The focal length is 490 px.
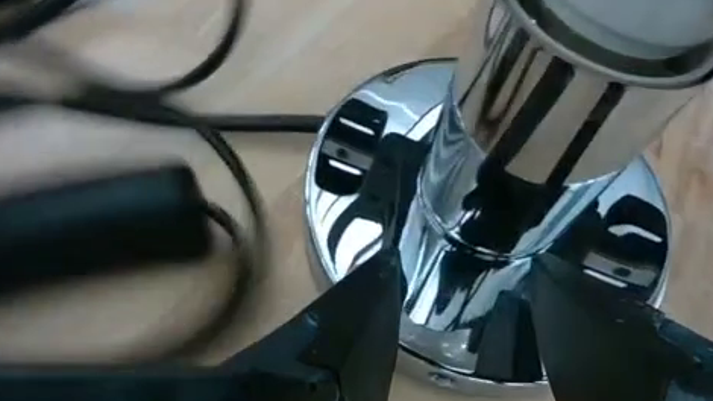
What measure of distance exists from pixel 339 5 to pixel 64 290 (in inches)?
5.09

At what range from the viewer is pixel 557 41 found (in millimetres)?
66

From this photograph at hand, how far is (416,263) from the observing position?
117 millimetres

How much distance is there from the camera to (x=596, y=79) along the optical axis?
0.07 metres

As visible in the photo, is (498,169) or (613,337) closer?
(613,337)

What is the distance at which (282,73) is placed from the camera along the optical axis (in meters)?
0.17

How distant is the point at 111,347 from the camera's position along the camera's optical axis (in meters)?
0.12

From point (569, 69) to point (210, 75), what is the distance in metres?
0.12

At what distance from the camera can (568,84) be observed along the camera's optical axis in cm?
6.9

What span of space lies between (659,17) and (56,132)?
151 millimetres

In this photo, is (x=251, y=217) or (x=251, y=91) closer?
(x=251, y=217)

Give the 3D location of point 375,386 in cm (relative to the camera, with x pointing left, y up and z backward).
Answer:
(-0.3, -3.0, -7.9)

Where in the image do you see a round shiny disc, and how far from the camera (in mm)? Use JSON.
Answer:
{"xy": [349, 152], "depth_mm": 133}

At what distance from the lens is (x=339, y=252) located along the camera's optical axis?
12.1 centimetres

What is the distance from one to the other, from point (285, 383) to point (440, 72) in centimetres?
12.3

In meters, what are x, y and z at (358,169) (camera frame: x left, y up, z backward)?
(-0.001, 0.008, -0.131)

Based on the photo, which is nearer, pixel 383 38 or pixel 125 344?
pixel 125 344

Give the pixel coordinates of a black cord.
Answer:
(97, 199)

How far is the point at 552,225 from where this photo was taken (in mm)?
101
